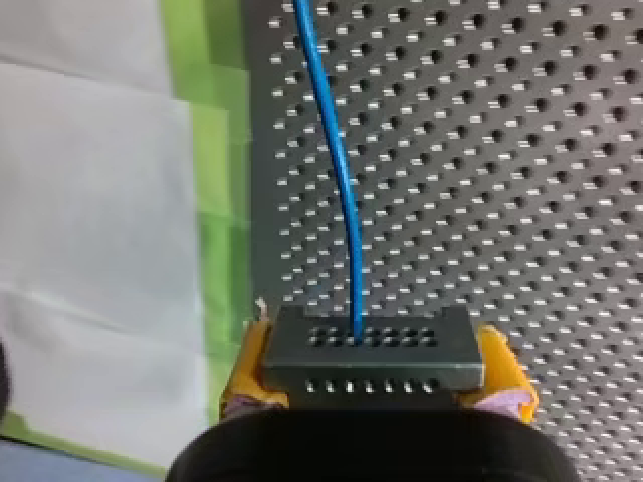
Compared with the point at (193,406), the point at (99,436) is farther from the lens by 9.3 centimetres.
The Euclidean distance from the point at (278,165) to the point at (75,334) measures 31.4 centimetres.
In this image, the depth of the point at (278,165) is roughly 40.0 centimetres.
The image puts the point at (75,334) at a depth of 59.4 centimetres.
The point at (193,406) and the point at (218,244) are 20.8 centimetres apart.
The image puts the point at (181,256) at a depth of 47.8 centimetres.
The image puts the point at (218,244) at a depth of 45.6 centimetres.
